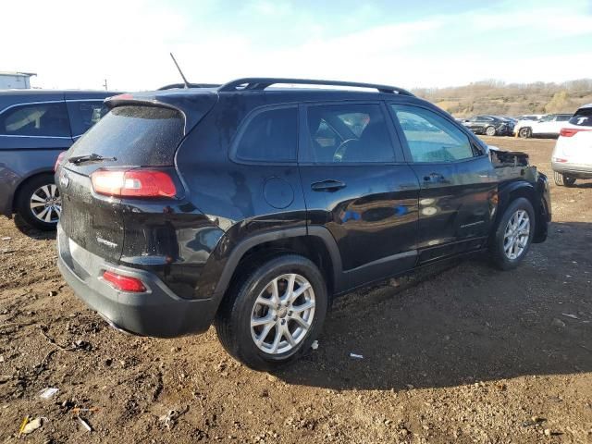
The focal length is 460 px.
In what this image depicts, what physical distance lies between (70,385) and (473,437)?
237 centimetres

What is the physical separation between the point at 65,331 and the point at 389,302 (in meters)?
2.62

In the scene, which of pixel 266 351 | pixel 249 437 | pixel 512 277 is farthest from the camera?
pixel 512 277

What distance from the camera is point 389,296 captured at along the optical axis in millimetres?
4164

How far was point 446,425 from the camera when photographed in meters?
2.58

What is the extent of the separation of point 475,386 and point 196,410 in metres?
1.73

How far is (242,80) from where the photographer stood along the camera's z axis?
2.97 meters

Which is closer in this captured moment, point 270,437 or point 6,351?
point 270,437

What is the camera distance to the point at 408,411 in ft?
8.81

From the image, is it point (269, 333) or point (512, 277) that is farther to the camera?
point (512, 277)

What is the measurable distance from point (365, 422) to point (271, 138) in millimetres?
1770

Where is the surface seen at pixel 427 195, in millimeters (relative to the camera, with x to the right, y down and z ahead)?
(1064, -213, 3734)

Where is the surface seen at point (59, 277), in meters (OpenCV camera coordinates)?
(-2.26, 0.53, 4.43)

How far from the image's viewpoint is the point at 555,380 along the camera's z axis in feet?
9.80

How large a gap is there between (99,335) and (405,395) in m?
2.22

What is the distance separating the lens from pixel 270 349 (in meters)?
2.96

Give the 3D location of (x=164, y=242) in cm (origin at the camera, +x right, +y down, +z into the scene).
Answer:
(-70, 11, 246)

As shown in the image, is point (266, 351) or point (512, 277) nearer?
point (266, 351)

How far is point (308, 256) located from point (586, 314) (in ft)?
8.25

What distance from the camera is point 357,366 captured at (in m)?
3.11

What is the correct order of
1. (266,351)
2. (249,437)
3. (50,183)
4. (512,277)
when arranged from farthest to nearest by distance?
(50,183), (512,277), (266,351), (249,437)

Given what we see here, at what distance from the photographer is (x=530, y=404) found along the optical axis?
9.02ft

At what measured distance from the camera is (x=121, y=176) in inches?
97.7
